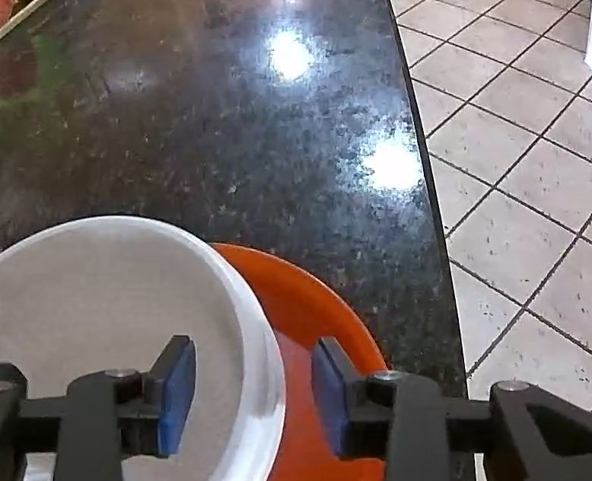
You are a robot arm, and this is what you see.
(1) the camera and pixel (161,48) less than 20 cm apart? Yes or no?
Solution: No
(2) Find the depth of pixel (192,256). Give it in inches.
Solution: 6.2 in
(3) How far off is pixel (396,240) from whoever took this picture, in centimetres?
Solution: 28.4 cm
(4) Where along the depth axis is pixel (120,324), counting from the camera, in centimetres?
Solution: 17.8 cm
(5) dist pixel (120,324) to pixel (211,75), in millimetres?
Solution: 281 mm
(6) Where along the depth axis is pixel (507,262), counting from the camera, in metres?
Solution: 1.470 m
